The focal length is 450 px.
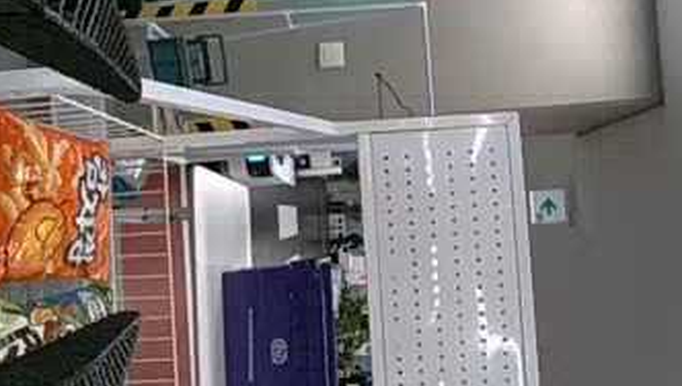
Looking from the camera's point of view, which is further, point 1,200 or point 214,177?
point 214,177

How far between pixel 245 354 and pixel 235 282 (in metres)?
0.227

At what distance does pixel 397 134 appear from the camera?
560 mm

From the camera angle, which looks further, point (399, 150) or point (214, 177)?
point (214, 177)

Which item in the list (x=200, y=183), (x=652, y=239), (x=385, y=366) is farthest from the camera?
(x=652, y=239)

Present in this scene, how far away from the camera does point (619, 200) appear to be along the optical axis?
2528mm

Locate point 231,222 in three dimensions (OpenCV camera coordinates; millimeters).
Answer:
(-389, 105, 1548)

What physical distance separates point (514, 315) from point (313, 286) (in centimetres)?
87.9

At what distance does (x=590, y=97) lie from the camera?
2.164m

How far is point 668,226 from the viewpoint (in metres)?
2.146

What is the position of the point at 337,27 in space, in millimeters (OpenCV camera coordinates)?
(-19, -834, 2266)

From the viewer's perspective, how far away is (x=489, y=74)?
86.43 inches

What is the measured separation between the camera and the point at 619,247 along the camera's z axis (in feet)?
8.315

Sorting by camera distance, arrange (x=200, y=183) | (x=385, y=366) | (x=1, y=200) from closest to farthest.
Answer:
(x=1, y=200) → (x=385, y=366) → (x=200, y=183)

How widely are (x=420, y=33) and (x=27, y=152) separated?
2.115m

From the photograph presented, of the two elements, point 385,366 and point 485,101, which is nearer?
point 385,366

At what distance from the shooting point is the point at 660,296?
7.234 ft

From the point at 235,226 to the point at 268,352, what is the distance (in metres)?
0.465

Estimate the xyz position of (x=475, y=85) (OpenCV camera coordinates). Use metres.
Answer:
(0.644, -0.520, 2.198)

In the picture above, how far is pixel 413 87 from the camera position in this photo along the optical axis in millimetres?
2222

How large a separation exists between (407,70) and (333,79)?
36.6cm

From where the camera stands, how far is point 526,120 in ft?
8.069

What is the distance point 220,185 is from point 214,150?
873 mm
